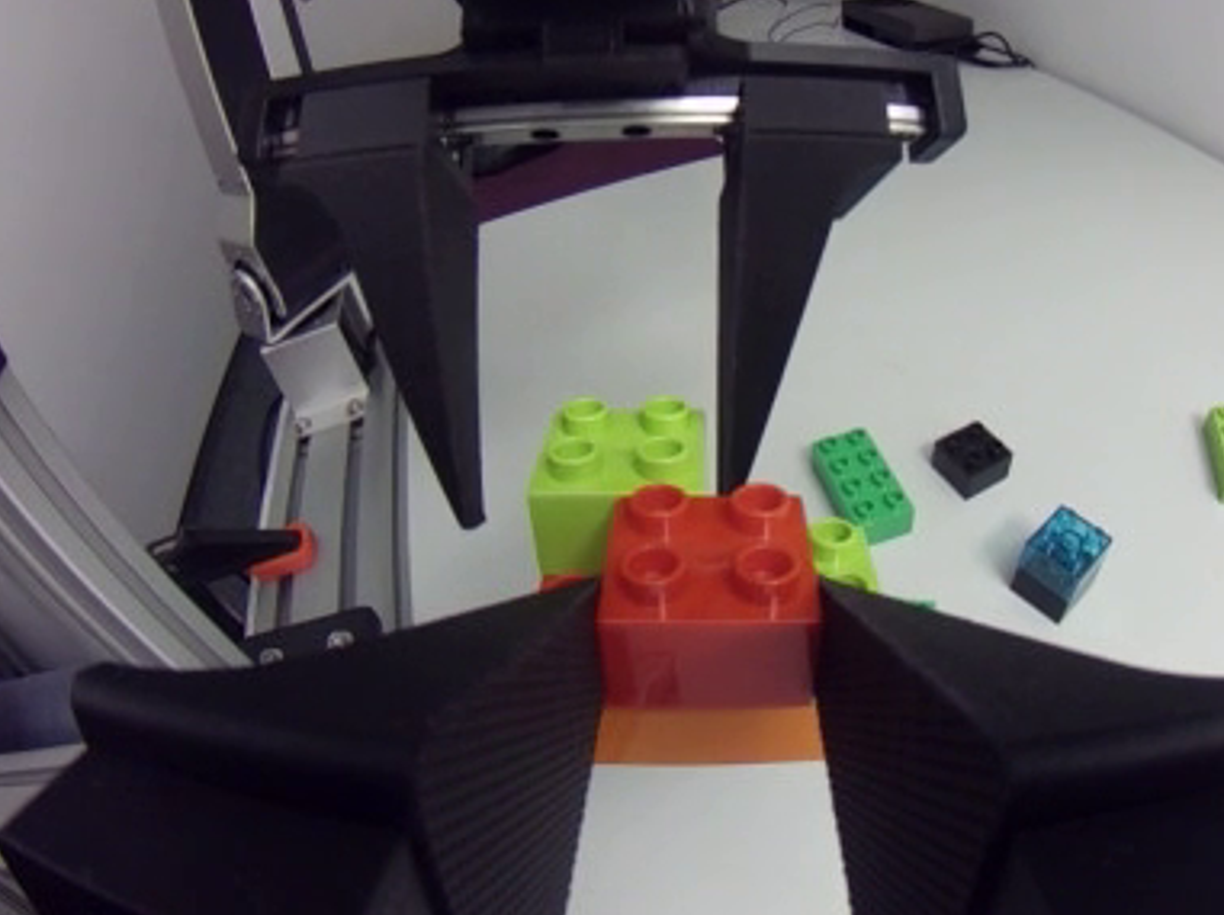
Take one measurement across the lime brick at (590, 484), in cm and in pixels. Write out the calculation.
True span ≈ 3.2 cm
Edges: (528, 484), (705, 484)
Span in pixels = 705 - 528 = 177 px
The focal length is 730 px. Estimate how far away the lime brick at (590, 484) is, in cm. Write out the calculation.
Distance from the camera = focal length * true span / span in pixels = 730 * 3.2 / 177 = 13.2 cm
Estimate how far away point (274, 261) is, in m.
0.375
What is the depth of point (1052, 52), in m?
0.904
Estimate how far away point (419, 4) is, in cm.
223.5
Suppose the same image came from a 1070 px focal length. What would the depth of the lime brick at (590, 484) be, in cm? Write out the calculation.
Distance from the camera = focal length * true span / span in pixels = 1070 * 3.2 / 177 = 19.3 cm
